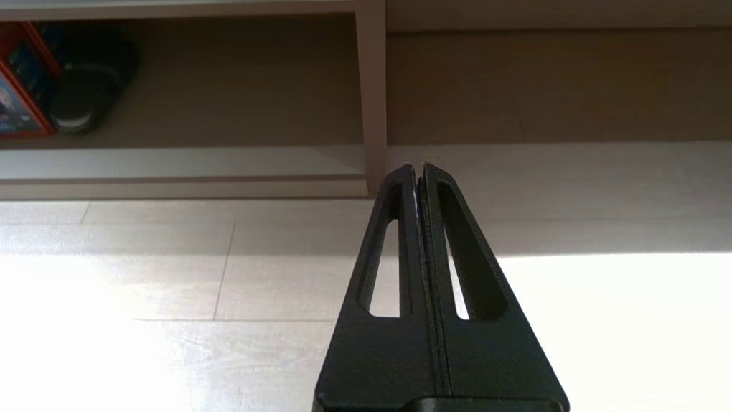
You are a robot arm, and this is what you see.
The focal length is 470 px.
Query: For my depth test, please say which of point (21,5) and point (229,41) is the farther object.
Result: point (229,41)
Query: How far away does point (276,92) sit from the point where this was shot? [centimetres] Round it.
Result: 98
Query: point (651,339) or point (282,117) nearer to camera
Result: point (651,339)
